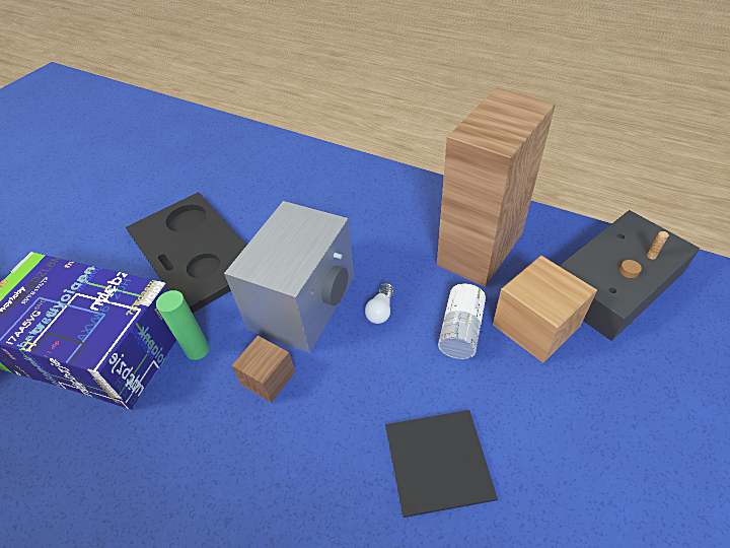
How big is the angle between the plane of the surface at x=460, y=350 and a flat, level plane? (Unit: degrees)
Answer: ~90 degrees
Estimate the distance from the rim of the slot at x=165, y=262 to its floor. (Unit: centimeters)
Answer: ~0.8 centimeters
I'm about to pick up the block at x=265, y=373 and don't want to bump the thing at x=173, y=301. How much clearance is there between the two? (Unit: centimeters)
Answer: ~5.0 centimeters
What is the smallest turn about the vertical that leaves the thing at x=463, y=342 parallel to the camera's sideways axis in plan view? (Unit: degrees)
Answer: ~73 degrees
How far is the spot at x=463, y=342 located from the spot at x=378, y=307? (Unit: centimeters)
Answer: ~8.4 centimeters
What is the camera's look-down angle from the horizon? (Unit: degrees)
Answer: ~49 degrees
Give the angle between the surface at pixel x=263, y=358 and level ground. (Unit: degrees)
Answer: ~0 degrees
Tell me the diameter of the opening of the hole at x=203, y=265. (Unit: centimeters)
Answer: ~3.5 centimeters
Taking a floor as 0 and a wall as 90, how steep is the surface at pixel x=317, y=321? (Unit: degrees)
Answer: ~90 degrees
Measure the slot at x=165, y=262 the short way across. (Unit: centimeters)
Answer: ~0.8 centimeters
